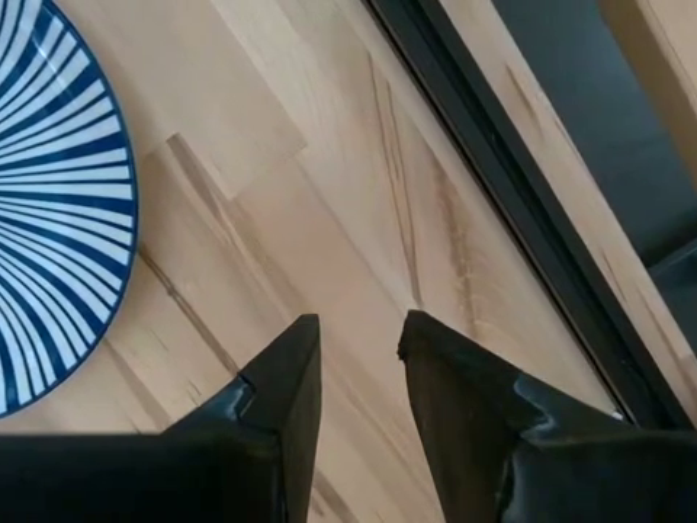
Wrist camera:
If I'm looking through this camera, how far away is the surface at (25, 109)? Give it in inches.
7.5 inches
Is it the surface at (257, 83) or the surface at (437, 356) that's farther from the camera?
The surface at (257, 83)
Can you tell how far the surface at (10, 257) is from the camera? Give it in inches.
7.9 inches
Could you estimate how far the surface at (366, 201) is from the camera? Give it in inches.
8.6 inches
